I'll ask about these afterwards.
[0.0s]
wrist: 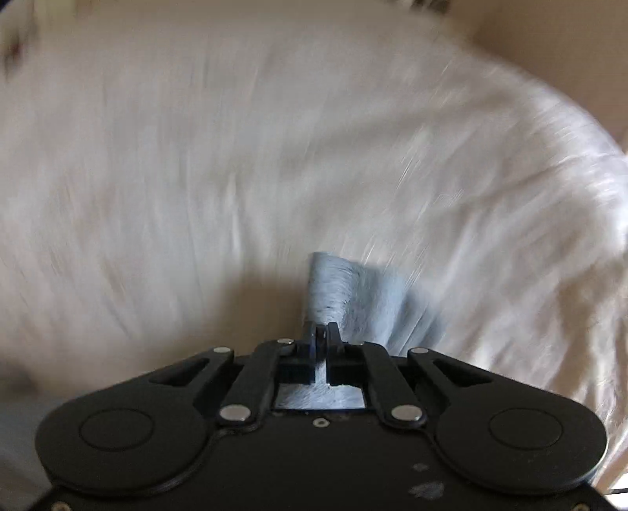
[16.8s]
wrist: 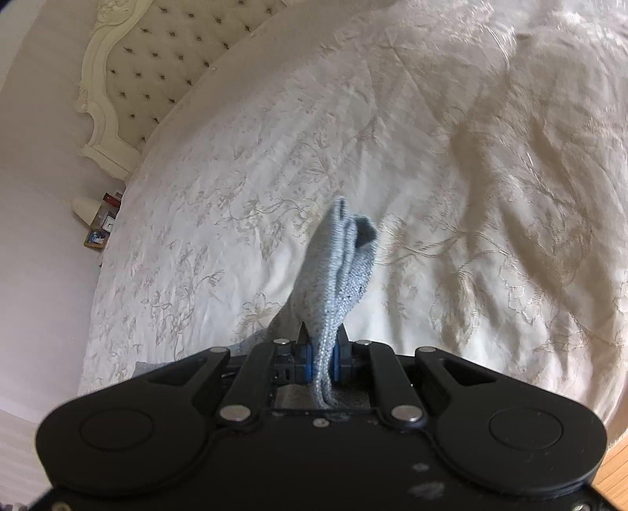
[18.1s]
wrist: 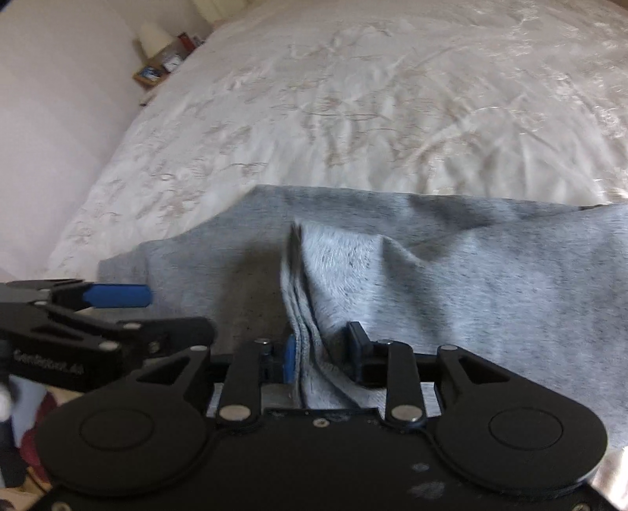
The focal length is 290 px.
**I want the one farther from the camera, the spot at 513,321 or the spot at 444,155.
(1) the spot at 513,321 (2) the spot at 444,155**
(2) the spot at 444,155

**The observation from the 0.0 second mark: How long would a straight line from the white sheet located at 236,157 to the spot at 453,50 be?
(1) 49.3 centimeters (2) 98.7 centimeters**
(1) 49.3 centimeters

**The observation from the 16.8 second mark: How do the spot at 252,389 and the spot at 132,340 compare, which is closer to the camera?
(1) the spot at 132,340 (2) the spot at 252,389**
(2) the spot at 252,389

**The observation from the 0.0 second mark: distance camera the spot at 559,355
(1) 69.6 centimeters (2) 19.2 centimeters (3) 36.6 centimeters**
(2) 19.2 centimeters

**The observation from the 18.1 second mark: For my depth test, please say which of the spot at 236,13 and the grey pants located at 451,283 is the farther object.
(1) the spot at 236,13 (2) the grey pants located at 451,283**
(1) the spot at 236,13

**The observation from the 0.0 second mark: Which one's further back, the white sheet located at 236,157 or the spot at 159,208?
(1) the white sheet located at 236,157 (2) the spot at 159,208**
(1) the white sheet located at 236,157

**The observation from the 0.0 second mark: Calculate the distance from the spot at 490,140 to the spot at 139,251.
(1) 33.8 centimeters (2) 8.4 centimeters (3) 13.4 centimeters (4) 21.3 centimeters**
(1) 33.8 centimeters

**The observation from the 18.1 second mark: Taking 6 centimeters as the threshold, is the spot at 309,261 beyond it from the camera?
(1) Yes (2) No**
(1) Yes

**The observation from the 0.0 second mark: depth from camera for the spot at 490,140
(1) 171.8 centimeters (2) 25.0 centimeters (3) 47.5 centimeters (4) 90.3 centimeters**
(2) 25.0 centimeters

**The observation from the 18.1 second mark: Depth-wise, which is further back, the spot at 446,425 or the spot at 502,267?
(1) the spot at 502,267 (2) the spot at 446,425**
(1) the spot at 502,267

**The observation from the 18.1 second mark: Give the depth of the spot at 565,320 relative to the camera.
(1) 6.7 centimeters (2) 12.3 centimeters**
(2) 12.3 centimeters

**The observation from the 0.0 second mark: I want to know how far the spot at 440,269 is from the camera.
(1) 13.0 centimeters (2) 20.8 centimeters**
(2) 20.8 centimeters

